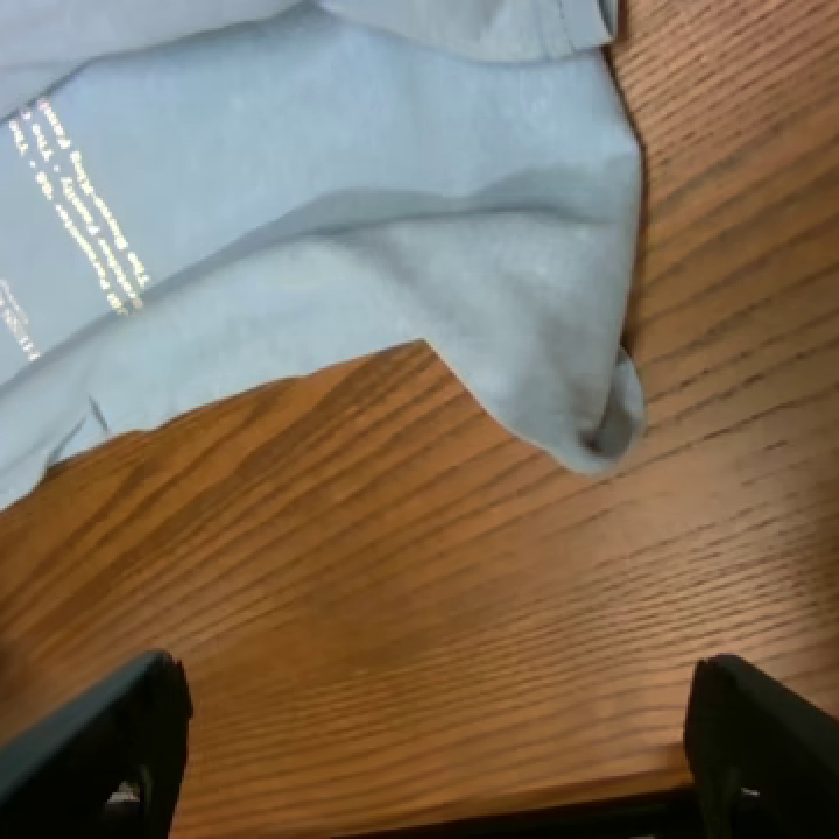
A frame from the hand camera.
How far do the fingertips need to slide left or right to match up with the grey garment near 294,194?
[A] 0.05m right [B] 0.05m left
[B] 0.05m left
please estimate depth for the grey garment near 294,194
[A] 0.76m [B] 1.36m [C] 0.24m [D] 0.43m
[C] 0.24m
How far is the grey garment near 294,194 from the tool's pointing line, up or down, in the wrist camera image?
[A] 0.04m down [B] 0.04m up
[B] 0.04m up
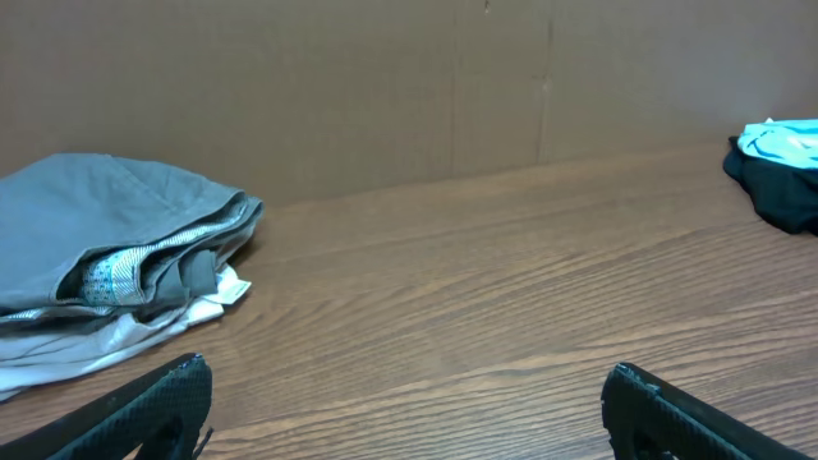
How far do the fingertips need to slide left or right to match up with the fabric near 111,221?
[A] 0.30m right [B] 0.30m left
[B] 0.30m left
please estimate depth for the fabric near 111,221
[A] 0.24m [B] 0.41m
[B] 0.41m
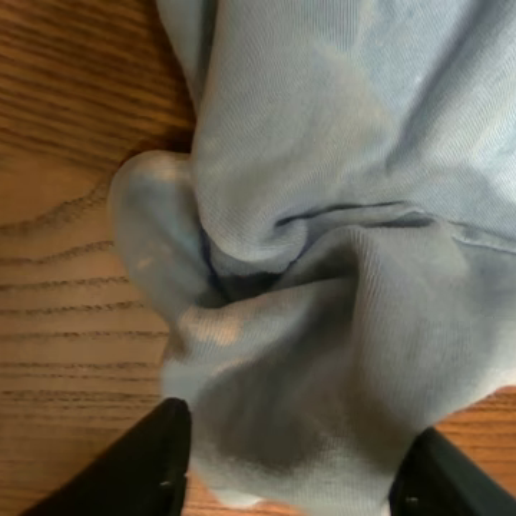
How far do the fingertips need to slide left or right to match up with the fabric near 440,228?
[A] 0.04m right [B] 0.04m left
[A] 0.04m right
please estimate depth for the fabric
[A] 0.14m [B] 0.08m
[A] 0.14m
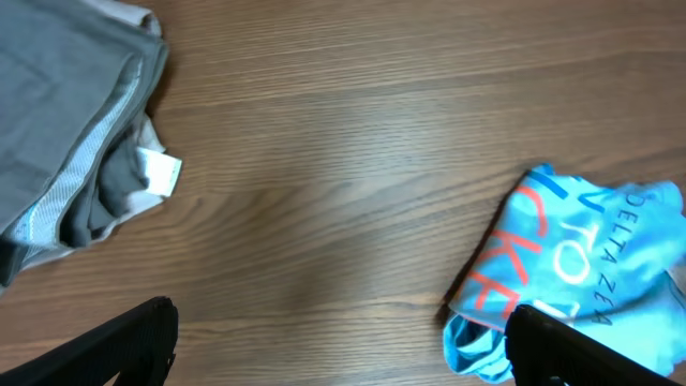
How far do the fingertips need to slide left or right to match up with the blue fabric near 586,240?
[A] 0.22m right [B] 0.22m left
[A] 0.22m right
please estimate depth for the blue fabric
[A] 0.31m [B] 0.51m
[A] 0.31m
